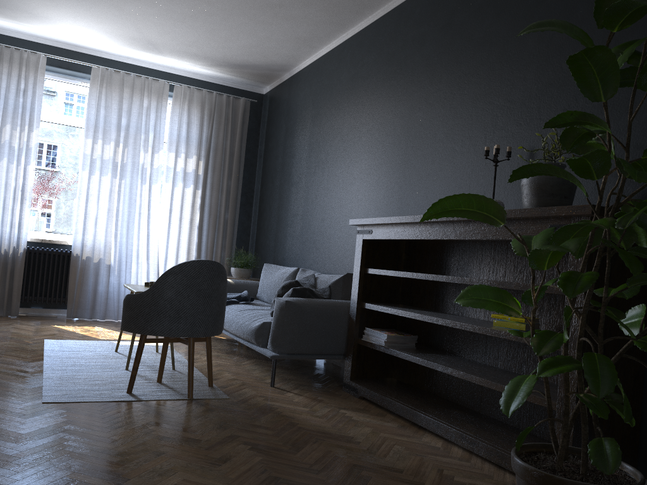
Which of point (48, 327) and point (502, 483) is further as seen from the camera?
point (48, 327)

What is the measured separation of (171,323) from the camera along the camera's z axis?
3.17 m

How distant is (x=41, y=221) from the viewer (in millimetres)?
6081

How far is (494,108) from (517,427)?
71.8 inches

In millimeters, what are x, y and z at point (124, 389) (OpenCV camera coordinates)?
(-1172, 814, 3305)

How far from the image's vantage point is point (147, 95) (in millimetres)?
6389

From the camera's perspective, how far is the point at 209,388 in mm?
3522

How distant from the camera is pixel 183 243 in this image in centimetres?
658

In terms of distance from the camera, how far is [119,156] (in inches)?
247

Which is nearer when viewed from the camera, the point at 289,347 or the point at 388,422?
the point at 388,422

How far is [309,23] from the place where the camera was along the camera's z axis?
505cm

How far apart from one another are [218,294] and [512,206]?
177cm

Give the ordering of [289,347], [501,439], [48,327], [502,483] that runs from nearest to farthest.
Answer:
[502,483]
[501,439]
[289,347]
[48,327]

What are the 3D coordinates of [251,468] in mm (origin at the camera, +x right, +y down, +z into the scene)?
(-292, 875, 2260)

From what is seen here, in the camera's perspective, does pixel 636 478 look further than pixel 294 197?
No

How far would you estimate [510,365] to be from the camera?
2995 mm

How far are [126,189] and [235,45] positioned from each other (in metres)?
2.01

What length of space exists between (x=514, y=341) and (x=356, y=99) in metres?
2.77

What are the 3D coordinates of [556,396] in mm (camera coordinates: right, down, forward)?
(1006, 627, 2414)

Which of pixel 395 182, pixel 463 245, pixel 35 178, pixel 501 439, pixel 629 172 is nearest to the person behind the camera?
pixel 629 172

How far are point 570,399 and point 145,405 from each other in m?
2.11

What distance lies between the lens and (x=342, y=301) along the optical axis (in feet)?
13.0

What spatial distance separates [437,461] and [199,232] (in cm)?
470
